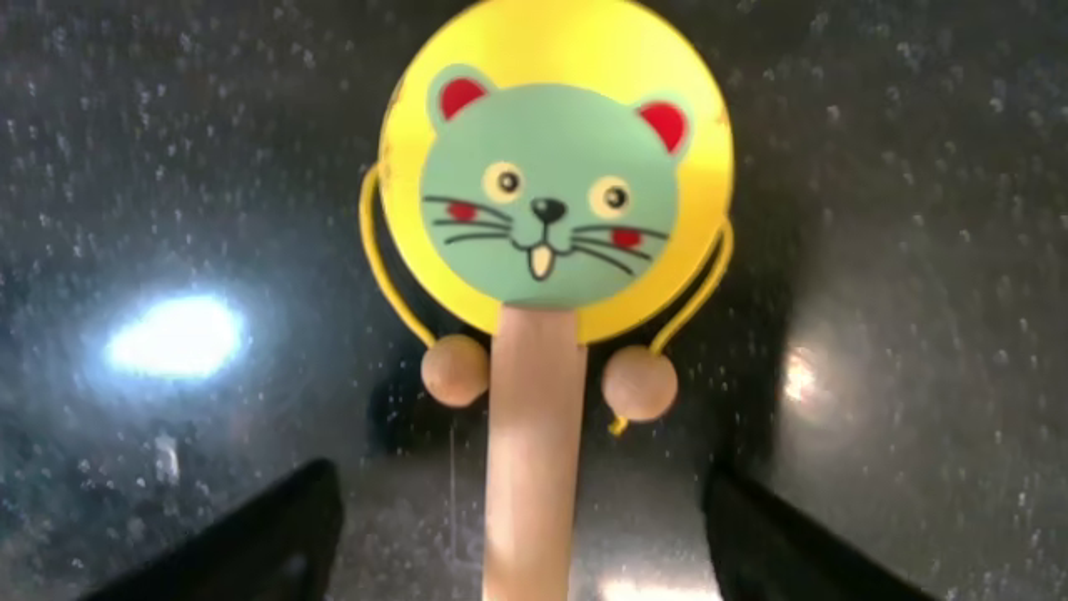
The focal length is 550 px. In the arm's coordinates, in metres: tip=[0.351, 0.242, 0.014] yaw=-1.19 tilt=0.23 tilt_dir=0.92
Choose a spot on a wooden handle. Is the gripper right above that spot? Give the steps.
Wooden handle: pixel (526, 451)
Where the gripper would land: (532, 473)
Gap right in the picture: about 0.001 m
Gap up in the picture: about 0.013 m
Picture right, in the arm's axes = (cos(yaw), sin(yaw)) = (cos(-1.19), sin(-1.19)) = (0.372, -0.928)
Picture up, in the arm's axes = (-sin(yaw), cos(yaw)) = (0.928, 0.372)
Move = gap right * picture right + gap up * picture up = 0.001 * (0.372, -0.928) + 0.013 * (0.928, 0.372) = (0.012, 0.004) m
New position = tip + move = (0.351, 0.242) + (0.012, 0.004) = (0.363, 0.246) m
Length of the move = sqrt(0.012^2 + 0.004^2) = 0.013 m
Lined up (within 0.02 m)? 0.013 < 0.02, so yes
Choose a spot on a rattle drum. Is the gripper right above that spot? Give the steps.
Rattle drum: pixel (551, 176)
Where the gripper would land: (532, 473)
Gap right in the picture: about 0.003 m
Gap up in the picture: about 0.054 m
Picture right, in the arm's axes = (cos(yaw), sin(yaw)) = (cos(-1.19), sin(-1.19)) = (0.372, -0.928)
Picture up, in the arm's axes = (-sin(yaw), cos(yaw)) = (0.928, 0.372)
Move = gap right * picture right + gap up * picture up = 0.003 * (0.372, -0.928) + 0.054 * (0.928, 0.372) = (0.051, 0.017) m
New position = tip + move = (0.351, 0.242) + (0.051, 0.017) = (0.402, 0.259) m
Length of the move = sqrt(0.051^2 + 0.017^2) = 0.054 m
Lined up (within 0.02 m)? 0.054 >= 0.02, so no
